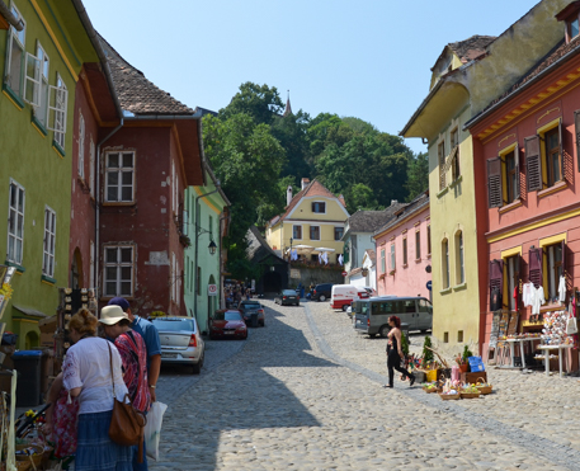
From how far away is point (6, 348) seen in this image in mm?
11994

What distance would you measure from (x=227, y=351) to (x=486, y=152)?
1233 centimetres

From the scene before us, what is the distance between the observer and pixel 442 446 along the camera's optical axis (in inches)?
375

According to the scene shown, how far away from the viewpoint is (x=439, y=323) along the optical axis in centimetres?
2862

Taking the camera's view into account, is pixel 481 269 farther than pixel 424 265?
No

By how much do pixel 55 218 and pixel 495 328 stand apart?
11973mm

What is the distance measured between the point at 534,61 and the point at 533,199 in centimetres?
591

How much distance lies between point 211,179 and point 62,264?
2138cm

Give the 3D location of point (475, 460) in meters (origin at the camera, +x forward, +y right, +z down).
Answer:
(8.59, 2.01, 2.44)

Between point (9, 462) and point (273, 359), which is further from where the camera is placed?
point (273, 359)

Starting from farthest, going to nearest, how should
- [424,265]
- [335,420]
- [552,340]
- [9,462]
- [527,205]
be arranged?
[424,265] > [527,205] > [552,340] > [335,420] > [9,462]

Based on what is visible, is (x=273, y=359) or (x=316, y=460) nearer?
(x=316, y=460)

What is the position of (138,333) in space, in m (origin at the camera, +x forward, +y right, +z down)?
(6.86, -1.30, 0.84)

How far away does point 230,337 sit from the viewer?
35700mm

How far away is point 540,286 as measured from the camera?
20.0 metres

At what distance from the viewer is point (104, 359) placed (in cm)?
597

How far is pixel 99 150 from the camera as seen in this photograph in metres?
24.8

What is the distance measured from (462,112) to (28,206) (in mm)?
15007

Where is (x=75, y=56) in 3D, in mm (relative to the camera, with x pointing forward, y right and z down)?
(18621, -4979, -4153)

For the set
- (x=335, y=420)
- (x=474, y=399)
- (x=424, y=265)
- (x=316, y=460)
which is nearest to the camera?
(x=316, y=460)

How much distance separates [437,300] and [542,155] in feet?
32.2

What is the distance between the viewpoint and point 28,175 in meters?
14.6

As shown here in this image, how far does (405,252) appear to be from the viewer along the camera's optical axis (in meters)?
45.4
